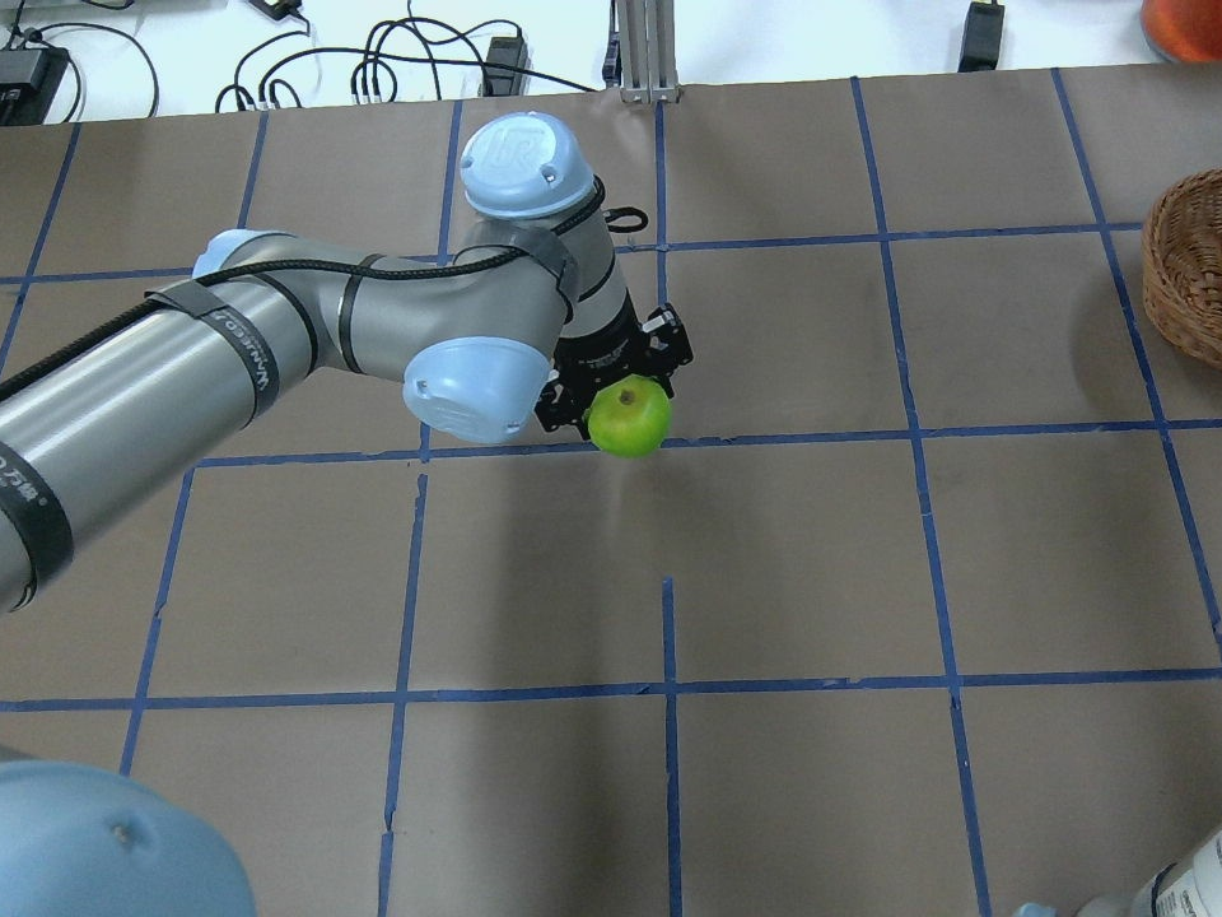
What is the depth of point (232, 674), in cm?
80.9
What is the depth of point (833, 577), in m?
0.824
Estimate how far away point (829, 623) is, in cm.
80.1
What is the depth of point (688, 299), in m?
0.953
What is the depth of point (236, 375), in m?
0.455
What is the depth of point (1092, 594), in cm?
80.1
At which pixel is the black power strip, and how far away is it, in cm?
(504, 50), 119.6 cm
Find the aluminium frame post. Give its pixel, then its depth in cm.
(647, 40), 98.6 cm
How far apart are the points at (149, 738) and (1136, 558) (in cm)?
90.5
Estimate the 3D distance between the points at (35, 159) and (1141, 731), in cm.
135.4
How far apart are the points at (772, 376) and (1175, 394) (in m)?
0.394
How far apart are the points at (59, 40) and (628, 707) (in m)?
1.285
